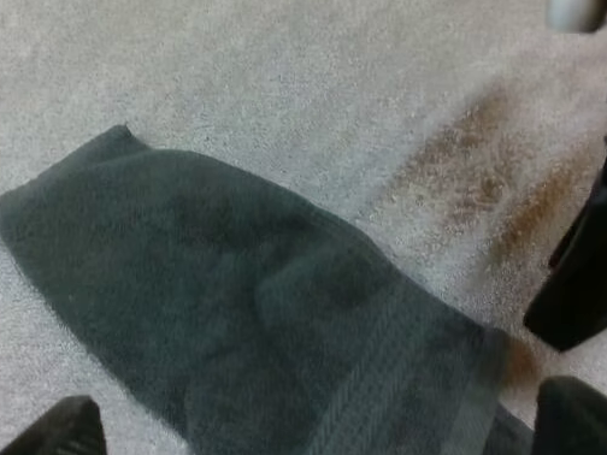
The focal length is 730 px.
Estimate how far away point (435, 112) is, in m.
0.456
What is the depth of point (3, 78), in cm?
45.6
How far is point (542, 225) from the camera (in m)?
0.417
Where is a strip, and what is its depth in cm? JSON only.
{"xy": [247, 343], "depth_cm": 37.2}
